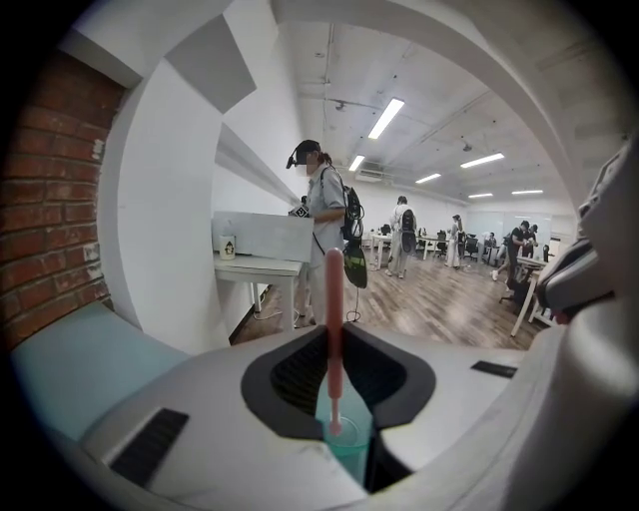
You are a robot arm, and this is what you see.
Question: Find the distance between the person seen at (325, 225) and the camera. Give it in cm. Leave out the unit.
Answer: 95.6

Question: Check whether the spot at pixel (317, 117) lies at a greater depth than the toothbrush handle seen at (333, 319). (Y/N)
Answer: Y.

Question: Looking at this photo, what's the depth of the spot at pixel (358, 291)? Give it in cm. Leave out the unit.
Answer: 208.0

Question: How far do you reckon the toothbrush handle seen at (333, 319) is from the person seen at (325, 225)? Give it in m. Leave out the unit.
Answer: 0.885

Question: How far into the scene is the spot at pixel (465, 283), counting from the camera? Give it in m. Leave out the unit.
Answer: 2.381

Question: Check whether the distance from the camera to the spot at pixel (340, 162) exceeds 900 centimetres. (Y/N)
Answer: N.

